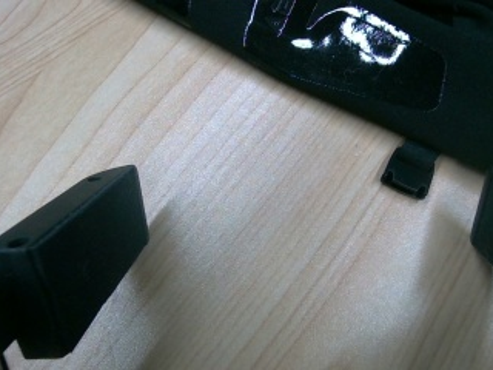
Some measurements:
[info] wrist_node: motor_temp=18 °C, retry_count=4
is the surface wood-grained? yes, it has a light wood grain.
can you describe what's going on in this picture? a light wood-grain surface fills most of the view, with a black item that has a shiny, stitched panel lying across the top. a small black buckle or clip sticks out from its edge. dark gripper fingers show at the left and right sides.
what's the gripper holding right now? nothing, it's empty
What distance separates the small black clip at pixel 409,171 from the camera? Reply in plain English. Approximately 4.0 inches.
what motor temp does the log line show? 18 °C
